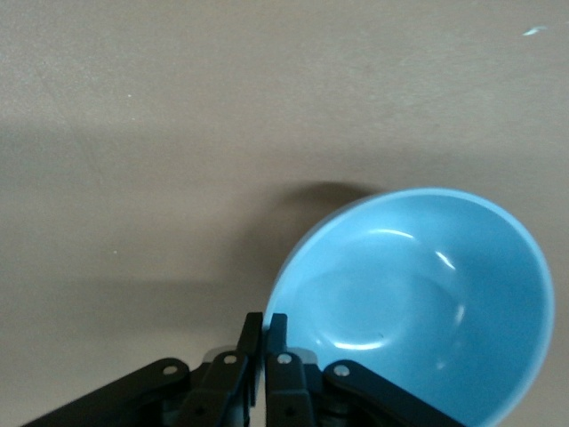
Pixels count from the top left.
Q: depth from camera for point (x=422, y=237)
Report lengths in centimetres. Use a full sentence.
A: Point (x=422, y=237) appears at a camera distance of 17.1cm.
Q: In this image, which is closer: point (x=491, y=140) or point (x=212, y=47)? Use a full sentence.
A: Of point (x=491, y=140) and point (x=212, y=47), the lower depth value goes to point (x=212, y=47).
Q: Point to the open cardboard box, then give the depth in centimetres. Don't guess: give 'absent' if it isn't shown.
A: absent
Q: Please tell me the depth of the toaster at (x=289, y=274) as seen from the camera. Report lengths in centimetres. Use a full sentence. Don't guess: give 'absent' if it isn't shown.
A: absent
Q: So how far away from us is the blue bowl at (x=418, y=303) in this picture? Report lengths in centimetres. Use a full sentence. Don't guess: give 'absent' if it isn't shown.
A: The distance from the camera to the blue bowl at (x=418, y=303) is 18.0cm.
